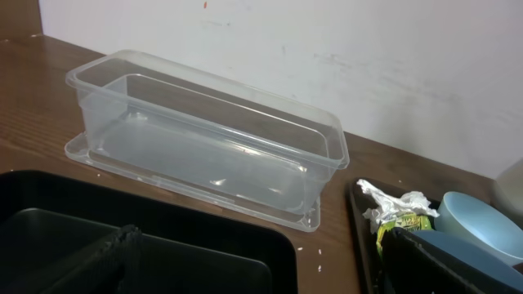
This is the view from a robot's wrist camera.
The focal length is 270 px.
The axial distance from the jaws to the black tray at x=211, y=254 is 0.119 m.
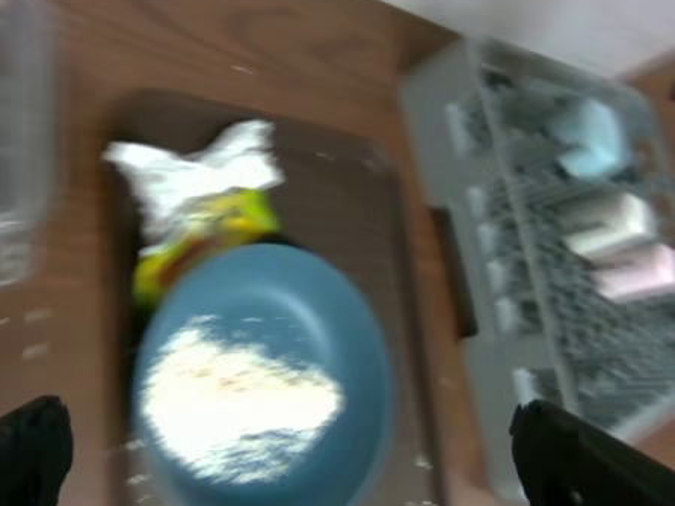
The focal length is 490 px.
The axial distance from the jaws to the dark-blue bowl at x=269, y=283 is 0.270 m.
